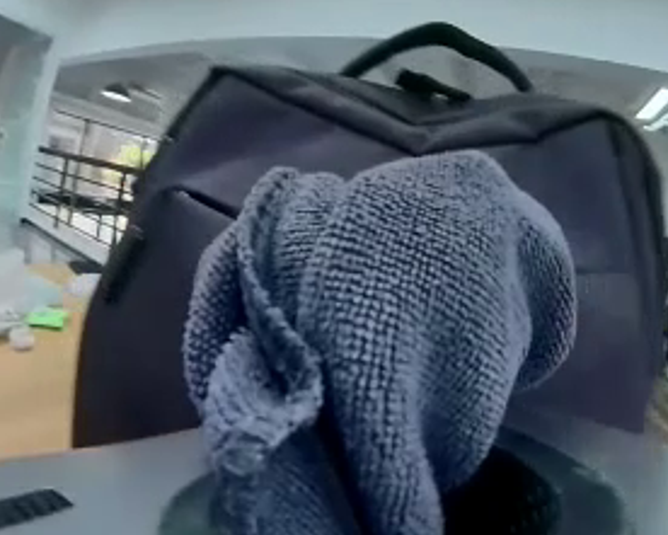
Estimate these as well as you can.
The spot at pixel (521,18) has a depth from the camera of 164 cm.
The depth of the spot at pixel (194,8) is 276 cm.
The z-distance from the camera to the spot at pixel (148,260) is 17 cm.
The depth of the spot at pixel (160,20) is 298 cm.
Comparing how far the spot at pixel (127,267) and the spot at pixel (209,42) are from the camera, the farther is the spot at pixel (209,42).
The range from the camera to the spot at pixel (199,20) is 275 cm.
